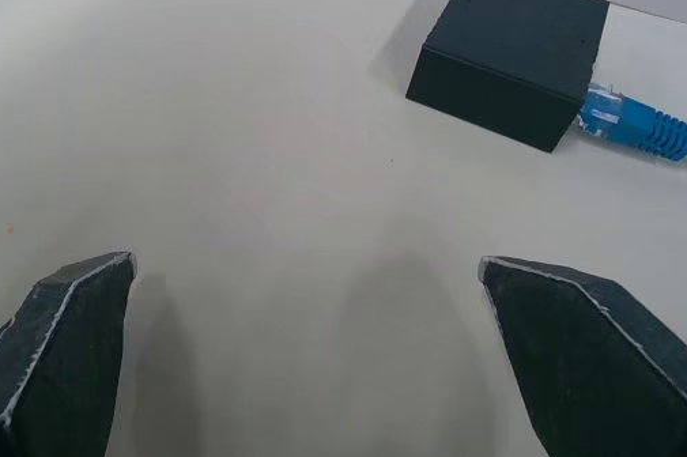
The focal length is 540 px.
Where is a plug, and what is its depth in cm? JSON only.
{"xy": [634, 124], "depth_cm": 14.3}
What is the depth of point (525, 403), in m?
0.093
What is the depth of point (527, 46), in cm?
14.7
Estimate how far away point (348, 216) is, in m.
0.125
